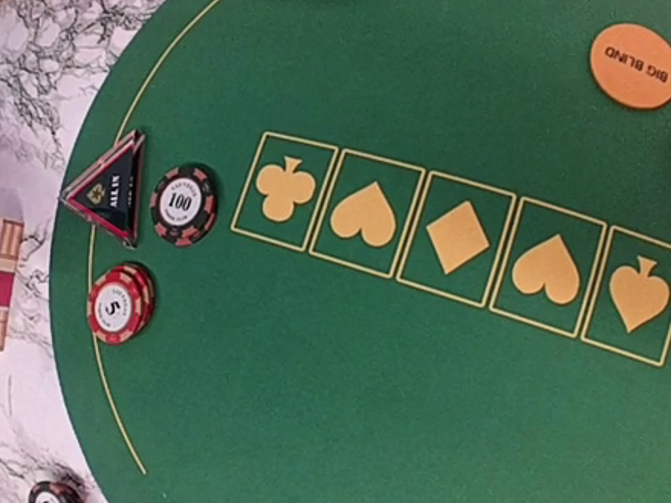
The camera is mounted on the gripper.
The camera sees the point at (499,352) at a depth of 0.227 metres.
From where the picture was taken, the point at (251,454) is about 0.249 metres away.
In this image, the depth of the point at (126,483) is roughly 0.266 metres.
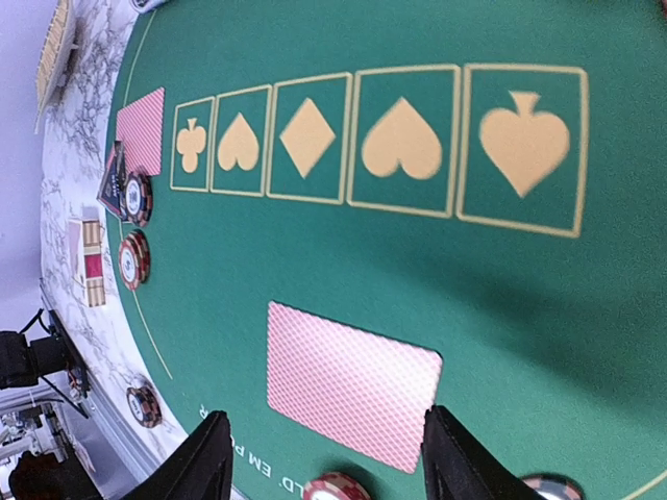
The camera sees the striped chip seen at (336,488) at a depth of 0.147 metres.
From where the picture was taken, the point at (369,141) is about 0.136 metres away.
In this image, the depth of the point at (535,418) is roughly 0.106 metres.
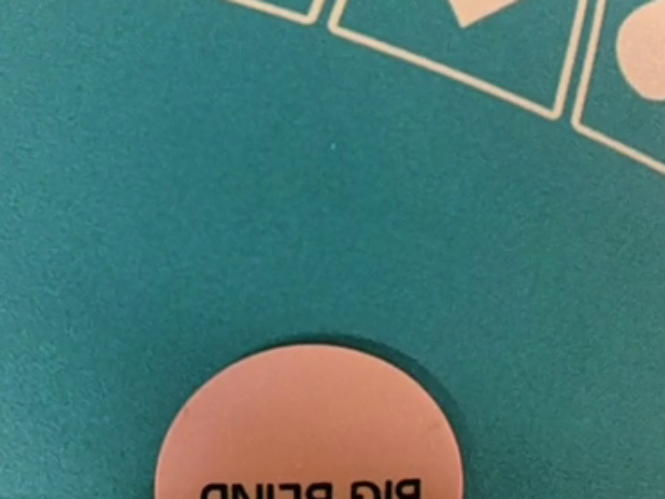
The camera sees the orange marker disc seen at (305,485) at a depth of 0.090 metres.
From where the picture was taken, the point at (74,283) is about 0.094 metres away.
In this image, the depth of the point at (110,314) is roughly 0.094 metres.
